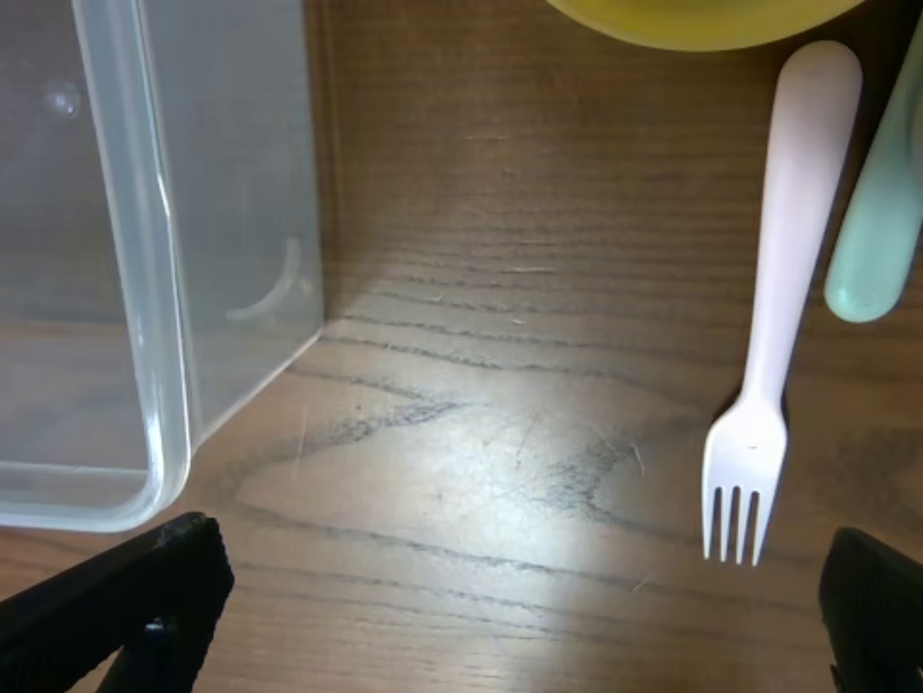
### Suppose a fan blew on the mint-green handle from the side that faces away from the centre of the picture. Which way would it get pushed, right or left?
Left

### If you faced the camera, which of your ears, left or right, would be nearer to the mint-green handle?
Left

